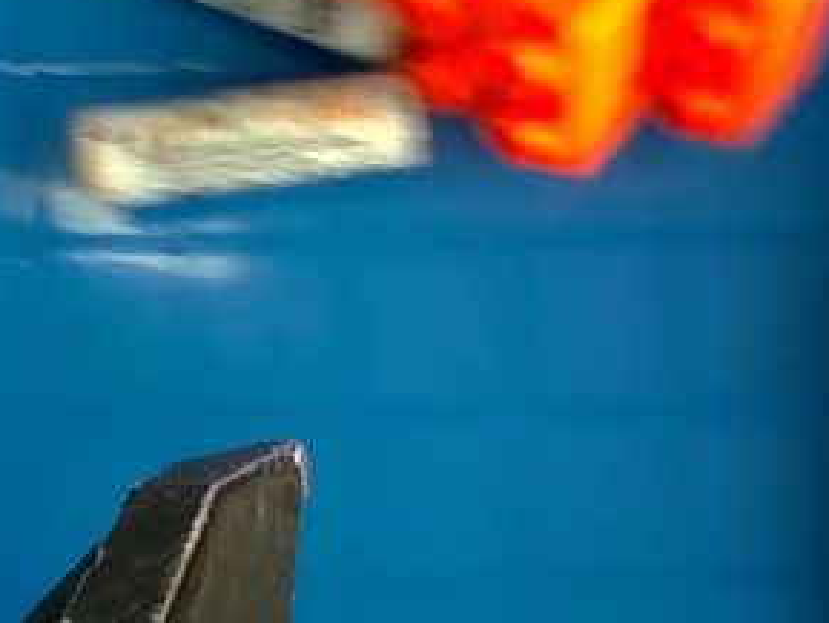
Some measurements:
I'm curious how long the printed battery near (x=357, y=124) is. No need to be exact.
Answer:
2 inches or so.
